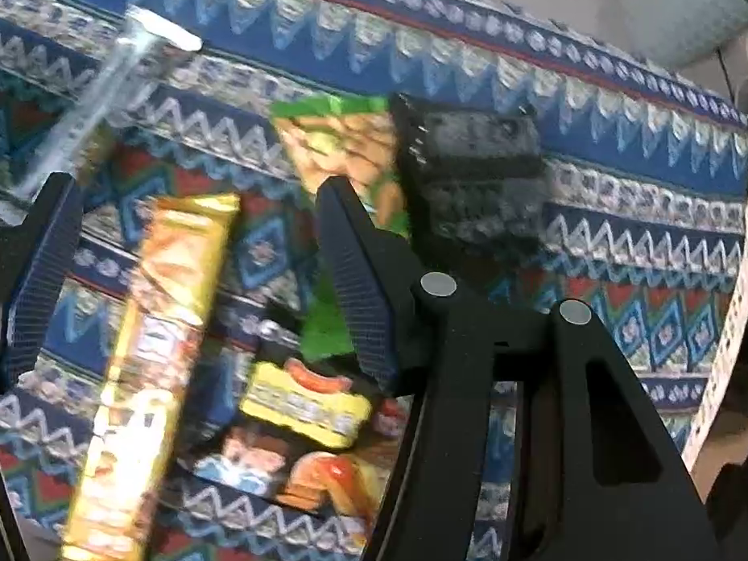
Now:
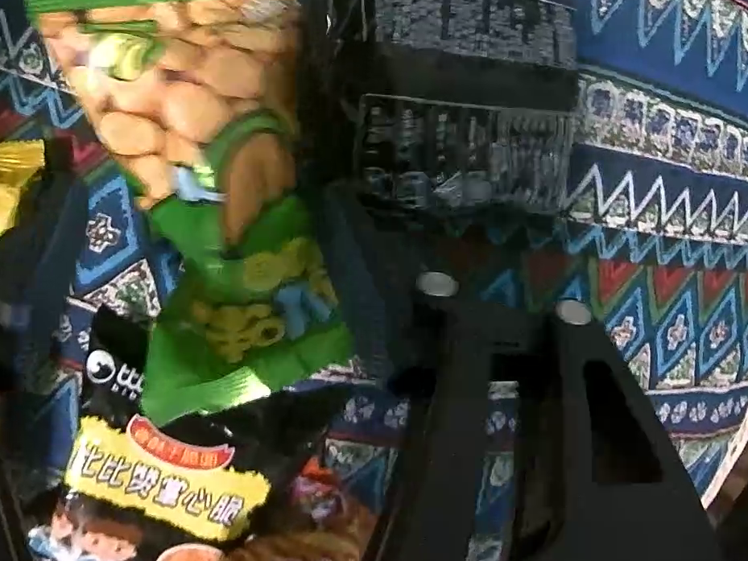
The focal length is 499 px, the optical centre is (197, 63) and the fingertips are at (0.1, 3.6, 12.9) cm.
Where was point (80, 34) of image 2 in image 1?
[300, 130]
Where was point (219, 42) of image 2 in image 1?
[368, 138]
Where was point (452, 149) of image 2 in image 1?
[482, 208]
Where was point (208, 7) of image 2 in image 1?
[354, 120]
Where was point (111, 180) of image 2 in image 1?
[272, 221]
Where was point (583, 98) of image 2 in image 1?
[552, 174]
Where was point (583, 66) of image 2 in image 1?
[549, 153]
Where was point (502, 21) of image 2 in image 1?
[500, 134]
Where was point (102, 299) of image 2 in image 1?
[262, 296]
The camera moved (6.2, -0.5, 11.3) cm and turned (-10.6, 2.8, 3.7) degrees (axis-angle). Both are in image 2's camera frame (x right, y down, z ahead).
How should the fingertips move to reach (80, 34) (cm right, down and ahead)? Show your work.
Same point in image 1: (300, 130)
Lens distortion: small
With the camera's turn undone = (300, 130) rotated by (10.6, -2.8, -3.7) degrees = (275, 31)
Disparity in x = 275 - 80 = 195 px
Pixels from centre = 275 - 197 = 78 px
Depth = (focal length · move right - pixels from centre · move ahead) / disparity = (499 · 6.2 - 78 · 11.3) / 195 = (3093.8 - 881.4) / 195 = 2212.4 / 195 = 11.3 cm
Right of the camera = (x - centre x) · depth / focal length = (80 - 197) · 11.3 / 499 = -2.6 cm
Down from the camera = (y - centre y) · depth / focal length = (34 - 63) · 11.3 / 499 = -0.7 cm
Offset = (right, down, depth) - fingertips = (-2.6, -0.7, 11.3) - (0.1, 3.6, 12.9) = (-2.7, -4.3, -1.6) cm
If I closed now, would that point be between the fingertips? no
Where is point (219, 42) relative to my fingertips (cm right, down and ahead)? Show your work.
Same point in image 1: (368, 138)
Lens distortion: too large to triangulate
Depth ≈ 11.0 cm
Right of the camera = (x - centre x) · depth / focal length = (219 - 197) · 11.0 / 499 = 0.5 cm
Down from the camera = (y - centre y) · depth / focal length = (42 - 63) · 11.0 / 499 = -0.5 cm
Offset = (right, down, depth) - fingertips = (0.5, -0.5, 11.0) - (0.1, 3.6, 12.9) = (0.4, -4.1, -1.9) cm
If I closed now, would that point be between the fingertips? no
